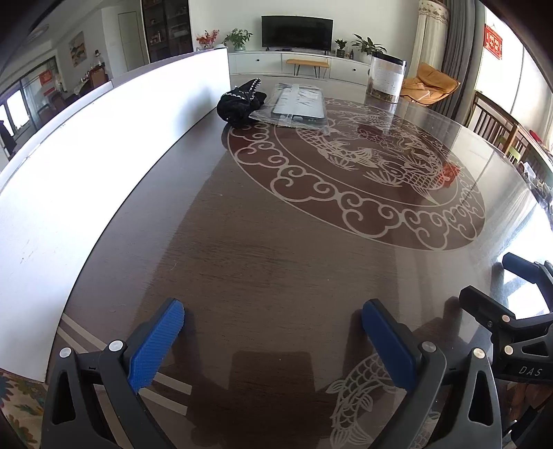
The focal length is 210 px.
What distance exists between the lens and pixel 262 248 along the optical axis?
0.460ft

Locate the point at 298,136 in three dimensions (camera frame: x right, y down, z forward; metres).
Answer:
(0.032, -0.121, 0.228)

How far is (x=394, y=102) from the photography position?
0.36 m

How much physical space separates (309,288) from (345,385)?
2.45 inches

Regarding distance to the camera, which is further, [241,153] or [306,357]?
[241,153]

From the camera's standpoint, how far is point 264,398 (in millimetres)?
88

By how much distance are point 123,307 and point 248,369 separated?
0.09 m

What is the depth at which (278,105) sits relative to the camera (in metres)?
0.26

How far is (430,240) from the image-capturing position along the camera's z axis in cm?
14.3

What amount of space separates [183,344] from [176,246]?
0.07 m

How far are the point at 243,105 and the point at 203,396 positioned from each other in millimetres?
276

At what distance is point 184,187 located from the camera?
0.18 meters

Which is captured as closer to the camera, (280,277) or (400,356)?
(400,356)

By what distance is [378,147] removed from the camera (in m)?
0.22

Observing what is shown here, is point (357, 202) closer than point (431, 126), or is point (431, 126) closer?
point (357, 202)

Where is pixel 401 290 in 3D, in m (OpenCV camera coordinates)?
(0.087, 0.034, 0.120)

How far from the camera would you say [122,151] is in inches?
5.87

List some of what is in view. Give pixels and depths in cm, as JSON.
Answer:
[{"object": "dark counter", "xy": [277, 263], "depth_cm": 13.4}, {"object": "dark phone case", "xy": [299, 107], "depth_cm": 26.1}, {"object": "white partition", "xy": [104, 145], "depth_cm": 12.5}]
